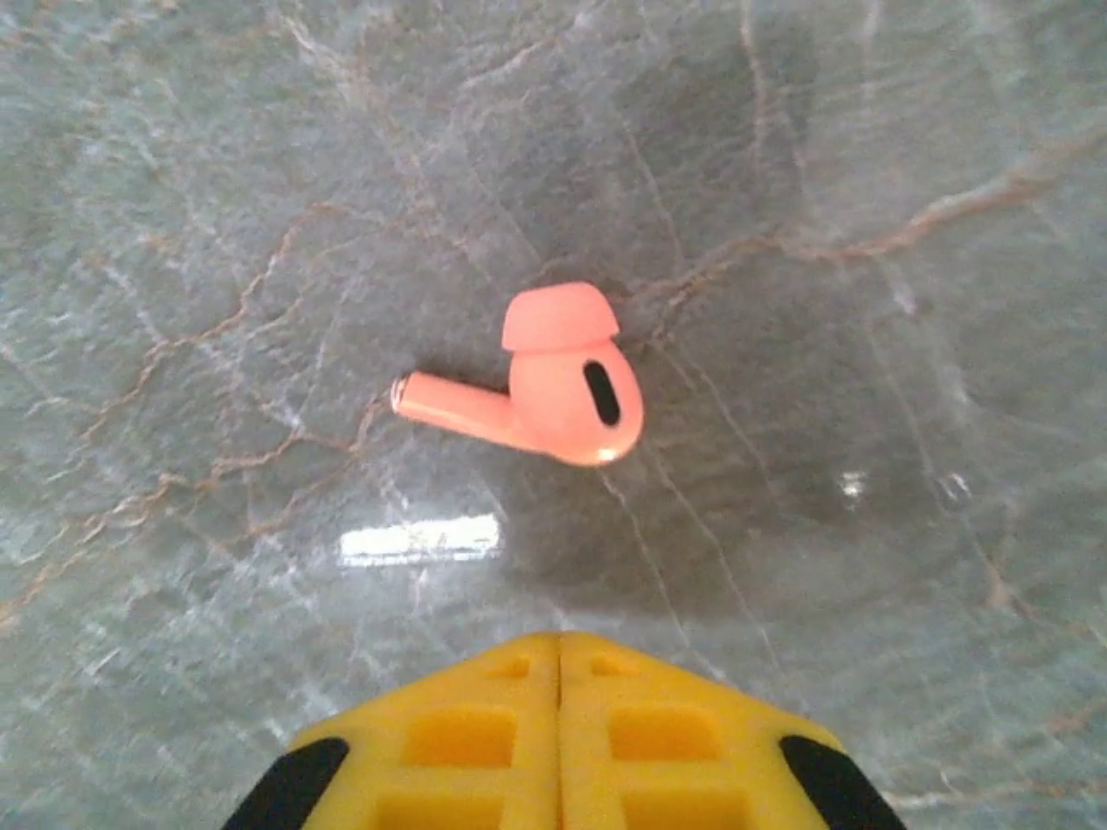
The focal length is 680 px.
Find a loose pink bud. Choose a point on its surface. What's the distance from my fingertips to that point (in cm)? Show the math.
Where the fingertips would meet: at (563, 663), depth ~ 9.3 cm
Loose pink bud: at (557, 393), depth ~ 8.1 cm
Ahead = object depth - fingertip depth = 8.1 - 9.3 = -1.2 cm
Right of the fingertips ~ -0.1 cm
Down from the fingertips ~ -3.7 cm
Total distance = sqrt(ahead**2 + right**2 + down**2) = sqrt((-1.2)**2 + (-0.1)**2 + (-3.7)**2) = 3.9 cm
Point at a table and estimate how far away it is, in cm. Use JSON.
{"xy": [865, 208], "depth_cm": 7.6}
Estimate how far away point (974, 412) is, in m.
0.083
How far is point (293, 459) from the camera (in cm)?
10.1
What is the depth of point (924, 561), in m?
0.091
